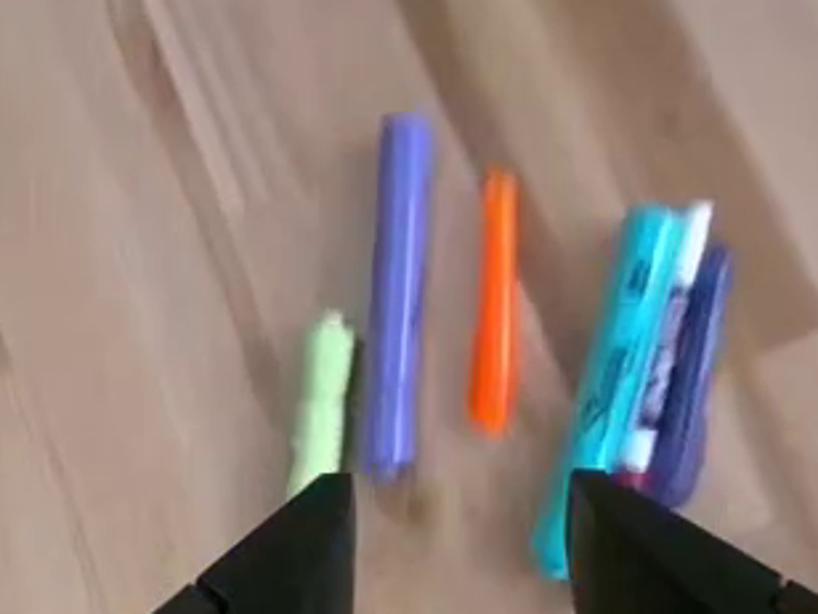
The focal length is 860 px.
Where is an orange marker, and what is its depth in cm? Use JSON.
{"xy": [492, 354], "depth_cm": 28.5}
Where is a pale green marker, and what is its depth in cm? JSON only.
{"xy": [327, 370], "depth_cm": 28.7}
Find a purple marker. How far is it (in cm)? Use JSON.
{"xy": [405, 152], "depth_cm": 29.4}
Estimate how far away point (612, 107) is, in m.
0.301
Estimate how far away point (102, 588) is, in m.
0.303
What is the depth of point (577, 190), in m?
0.299
